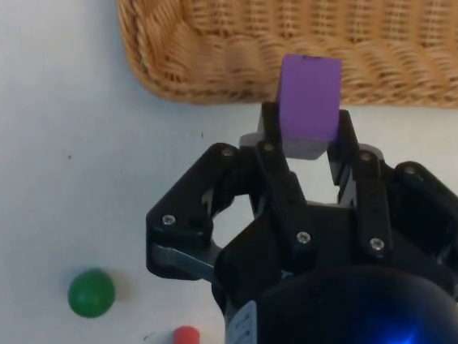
Question: 1 centimetre wide hole, the block at (309, 105) pass or not
Yes or no?
Answer: No

Question: Roughly how long would you say the block at (309, 105) is, in centimeters? Round it. Say it as you would aloud.
Answer: Five centimetres

Question: If I'm looking through this camera, how far away is the block at (309, 105), in centimeters? Round it. Say it as you would aloud.
Answer: Twenty-one centimetres

